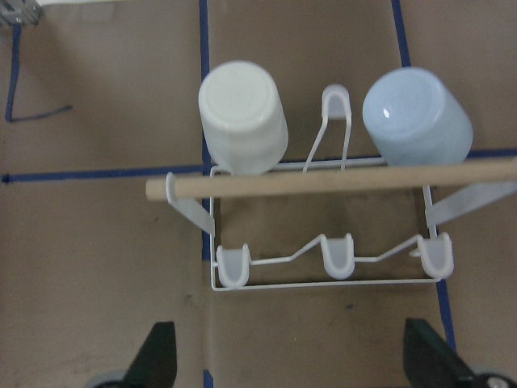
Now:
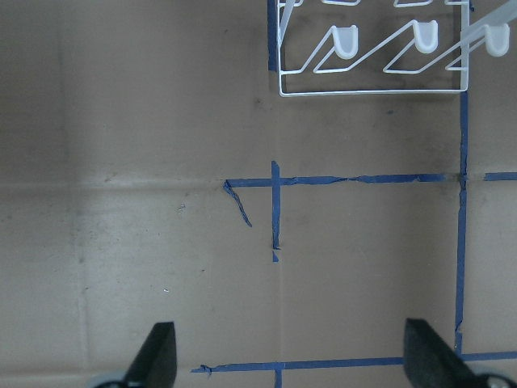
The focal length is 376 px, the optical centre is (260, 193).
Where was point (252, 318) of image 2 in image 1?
out of view
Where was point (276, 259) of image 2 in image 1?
out of view
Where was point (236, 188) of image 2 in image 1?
out of view
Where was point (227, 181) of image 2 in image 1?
out of view
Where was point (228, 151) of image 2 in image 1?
hidden
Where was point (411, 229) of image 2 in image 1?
out of view
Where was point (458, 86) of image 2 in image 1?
[430, 276]
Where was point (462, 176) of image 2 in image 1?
out of view
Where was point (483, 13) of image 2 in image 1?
[448, 187]
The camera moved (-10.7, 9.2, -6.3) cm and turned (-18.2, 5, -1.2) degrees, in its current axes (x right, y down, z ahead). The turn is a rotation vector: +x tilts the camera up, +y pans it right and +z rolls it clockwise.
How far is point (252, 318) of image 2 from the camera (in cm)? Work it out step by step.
In image 1: out of view, so can't triangulate
Depth: about 48.5 cm
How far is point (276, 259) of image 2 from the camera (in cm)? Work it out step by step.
In image 1: out of view, so can't triangulate
Depth: about 47.9 cm
